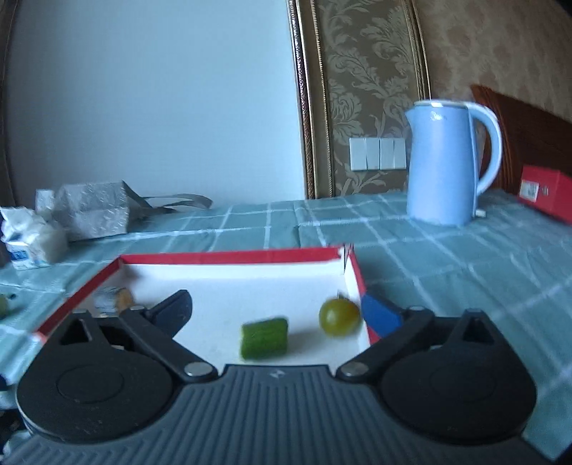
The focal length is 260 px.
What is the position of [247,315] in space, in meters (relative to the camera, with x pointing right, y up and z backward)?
(-0.029, -0.087, -0.256)

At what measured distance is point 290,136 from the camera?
708mm

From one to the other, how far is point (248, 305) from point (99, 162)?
0.785 meters

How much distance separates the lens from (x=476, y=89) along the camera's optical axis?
2.092 feet

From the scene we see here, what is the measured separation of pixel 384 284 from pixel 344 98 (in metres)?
0.548

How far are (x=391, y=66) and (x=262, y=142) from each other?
1.463 feet

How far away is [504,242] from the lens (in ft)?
1.070

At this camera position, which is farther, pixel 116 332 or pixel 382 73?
pixel 382 73

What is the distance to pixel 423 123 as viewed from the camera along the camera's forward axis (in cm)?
41.9

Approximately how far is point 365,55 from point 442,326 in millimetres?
761

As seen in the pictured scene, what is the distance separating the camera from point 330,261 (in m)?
0.311

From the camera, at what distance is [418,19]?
0.549m

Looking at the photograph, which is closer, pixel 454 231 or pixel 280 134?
pixel 454 231

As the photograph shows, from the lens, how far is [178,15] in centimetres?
58.3

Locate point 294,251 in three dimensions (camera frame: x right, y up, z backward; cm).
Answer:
(2.1, -2.8, -31.6)

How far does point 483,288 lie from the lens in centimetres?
23.9

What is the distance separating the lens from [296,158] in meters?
0.726

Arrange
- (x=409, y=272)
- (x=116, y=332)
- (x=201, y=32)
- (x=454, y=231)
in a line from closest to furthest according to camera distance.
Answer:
(x=116, y=332)
(x=409, y=272)
(x=454, y=231)
(x=201, y=32)

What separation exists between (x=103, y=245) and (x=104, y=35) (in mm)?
737

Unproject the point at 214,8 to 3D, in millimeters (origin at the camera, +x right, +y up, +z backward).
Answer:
(-184, 657, -580)

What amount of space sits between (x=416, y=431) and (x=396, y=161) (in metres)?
0.768

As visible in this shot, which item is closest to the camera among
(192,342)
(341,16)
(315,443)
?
(315,443)

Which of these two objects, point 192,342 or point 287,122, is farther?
point 287,122
